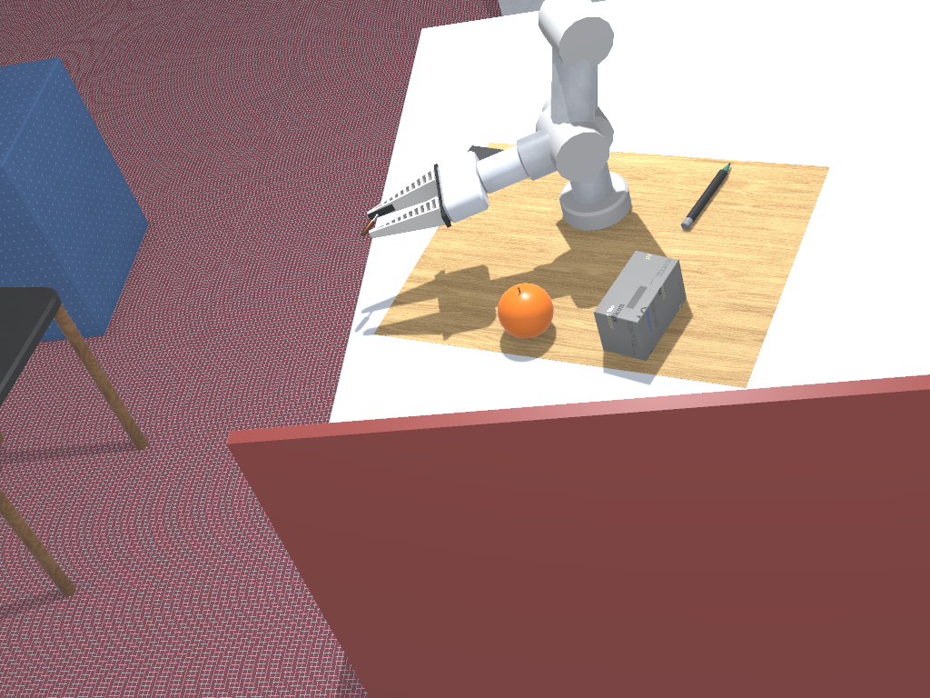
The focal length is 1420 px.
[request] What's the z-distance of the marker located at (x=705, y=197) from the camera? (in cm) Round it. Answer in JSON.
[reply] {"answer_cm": 204}
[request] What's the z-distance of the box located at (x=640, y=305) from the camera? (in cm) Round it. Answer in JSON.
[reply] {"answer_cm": 183}
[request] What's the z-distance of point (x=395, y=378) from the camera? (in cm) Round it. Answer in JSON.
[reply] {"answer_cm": 196}
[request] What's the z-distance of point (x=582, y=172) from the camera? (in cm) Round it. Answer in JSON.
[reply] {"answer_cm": 192}
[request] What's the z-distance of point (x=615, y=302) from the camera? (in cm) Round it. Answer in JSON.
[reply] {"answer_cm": 185}
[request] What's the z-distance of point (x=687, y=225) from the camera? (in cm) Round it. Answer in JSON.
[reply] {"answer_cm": 201}
